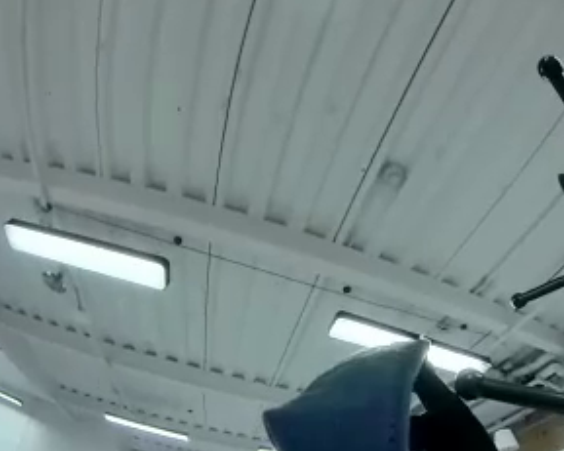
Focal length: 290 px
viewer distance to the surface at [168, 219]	162.0 cm
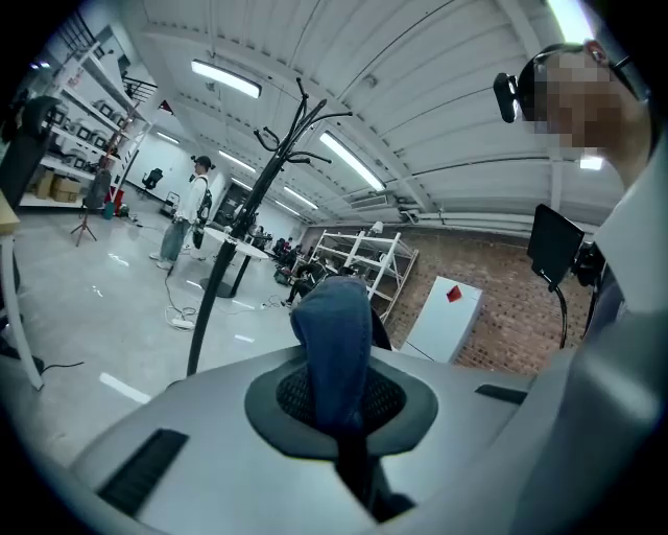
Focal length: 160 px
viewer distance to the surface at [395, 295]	254.7 cm
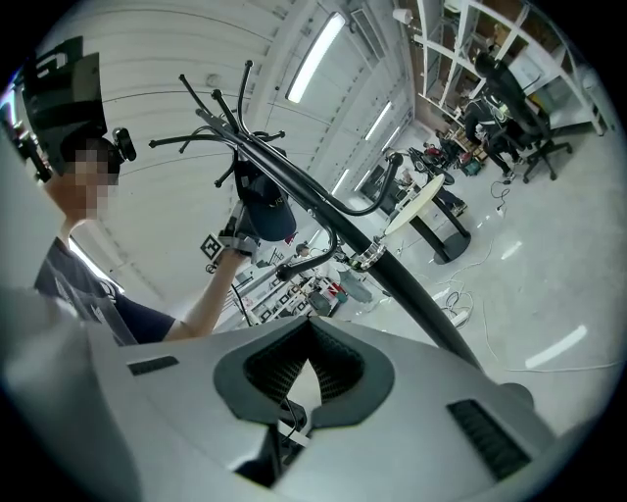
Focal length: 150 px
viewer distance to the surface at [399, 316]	150.2 cm
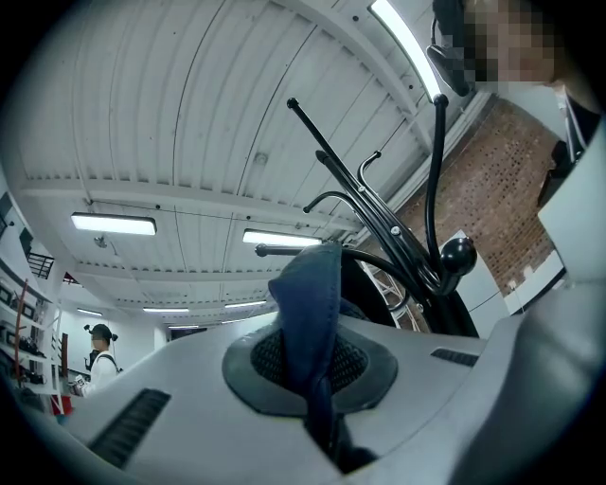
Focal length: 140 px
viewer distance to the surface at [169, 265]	198.2 cm
